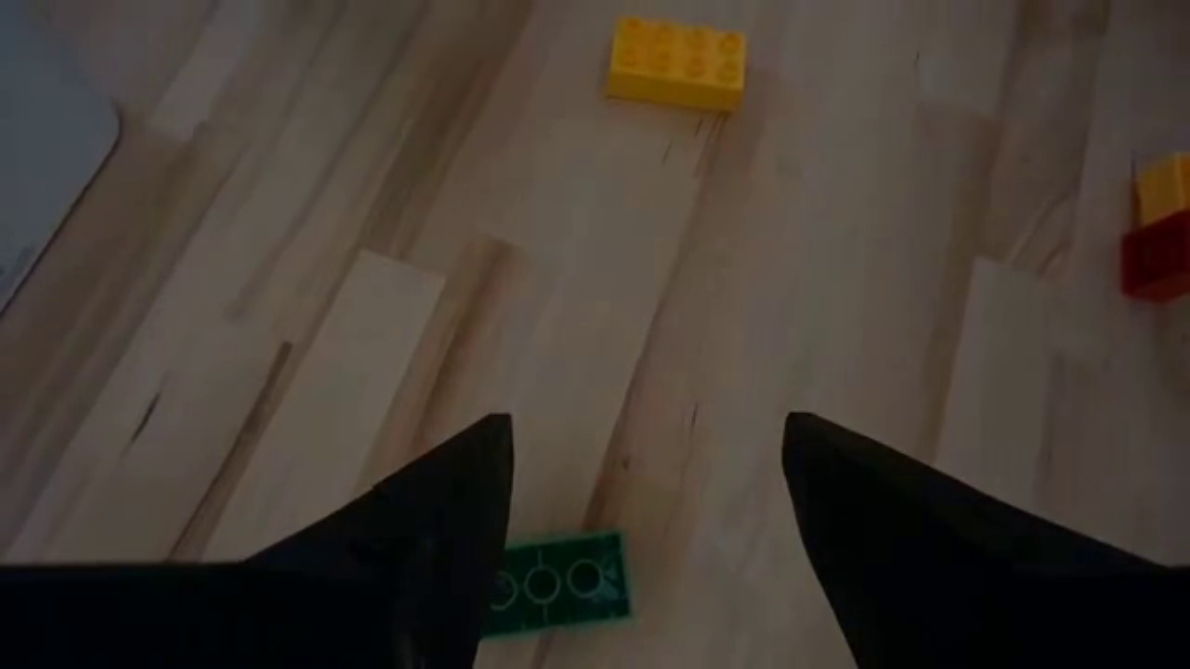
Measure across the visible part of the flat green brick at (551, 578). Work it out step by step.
True size ≈ 3.2 cm
Opposite edges: (546, 537), (559, 627)
Size in the image = √((559 - 546)² + (627 - 537)²) = 91 px
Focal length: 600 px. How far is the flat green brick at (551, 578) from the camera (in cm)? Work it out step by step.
Depth = focal length × true size / size in the image = 600 × 3.2 / 91 = 21.1 cm
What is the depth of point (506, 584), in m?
0.22
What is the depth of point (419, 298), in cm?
26.6
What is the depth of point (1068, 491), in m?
0.27
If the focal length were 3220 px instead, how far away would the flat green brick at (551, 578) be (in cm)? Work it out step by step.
Depth = focal length × true size / size in the image = 3220 × 3.2 / 91 = 113.2 cm
